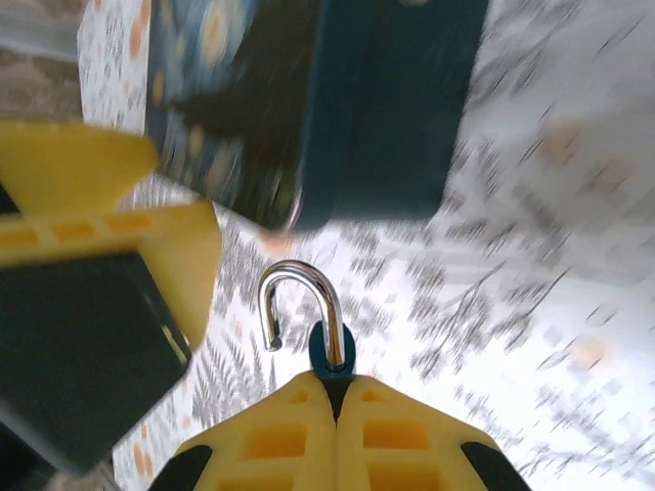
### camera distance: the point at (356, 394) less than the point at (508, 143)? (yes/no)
Yes

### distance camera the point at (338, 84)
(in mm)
Somewhere near 107 mm.

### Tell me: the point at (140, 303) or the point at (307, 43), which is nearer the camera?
Pretty sure it's the point at (140, 303).

